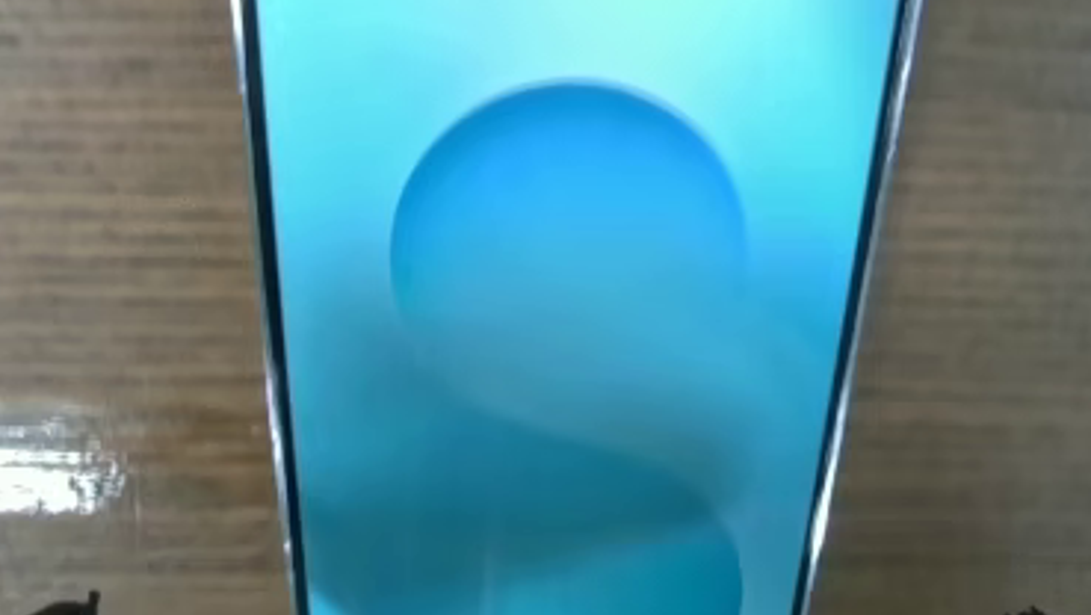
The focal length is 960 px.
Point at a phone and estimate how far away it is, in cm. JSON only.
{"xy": [578, 7], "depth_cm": 10.1}
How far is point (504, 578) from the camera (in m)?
0.130
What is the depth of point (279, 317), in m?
0.114
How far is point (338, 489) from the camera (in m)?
0.123
